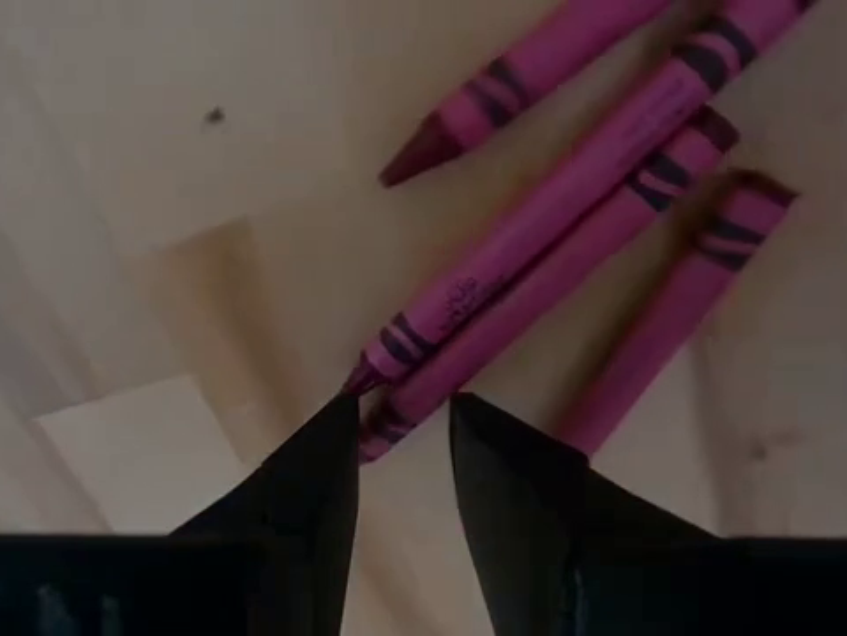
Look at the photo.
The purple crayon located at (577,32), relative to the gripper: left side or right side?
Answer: right
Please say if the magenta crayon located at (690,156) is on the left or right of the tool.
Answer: right
